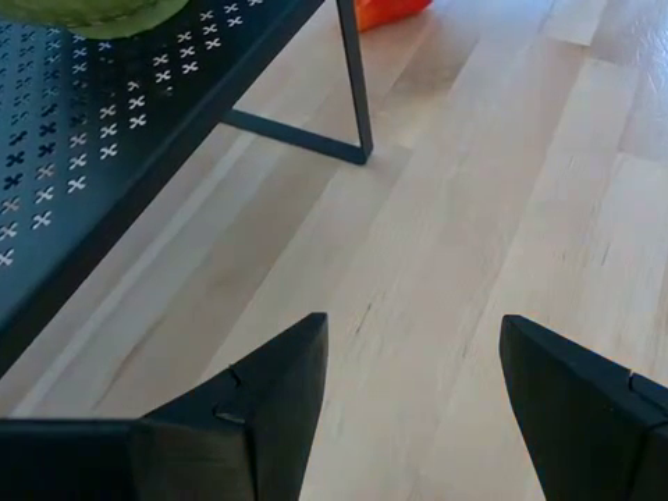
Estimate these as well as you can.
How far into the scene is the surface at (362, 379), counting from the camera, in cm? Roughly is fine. 26
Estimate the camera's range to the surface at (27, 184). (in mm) 165
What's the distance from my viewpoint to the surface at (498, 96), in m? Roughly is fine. 0.36
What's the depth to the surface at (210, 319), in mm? 300
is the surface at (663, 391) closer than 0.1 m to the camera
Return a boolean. True
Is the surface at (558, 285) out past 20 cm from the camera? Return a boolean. True
